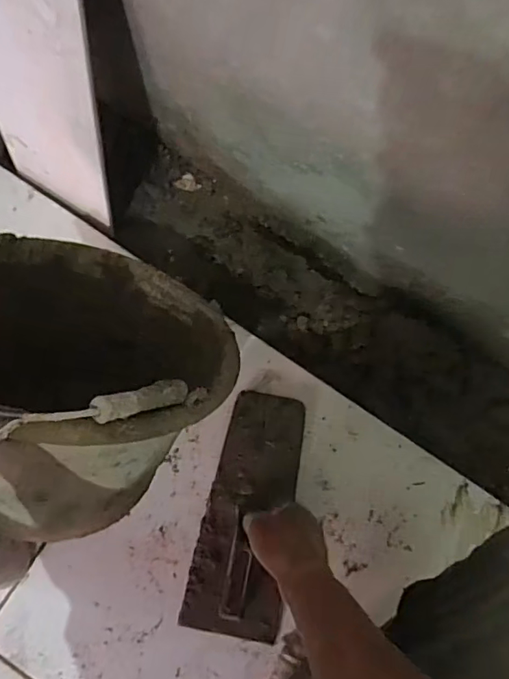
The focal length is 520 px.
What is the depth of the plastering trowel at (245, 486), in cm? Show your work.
Endpoints: (277, 396), (228, 636)
Actual size ≈ 29.7 cm
Size in the image = sqrt((277 - 228)^2 + (636 - 396)^2) = 245 px
Distance from the camera = focal length * actual size / size in the image = 520 * 29.7 / 245 = 63.0 cm
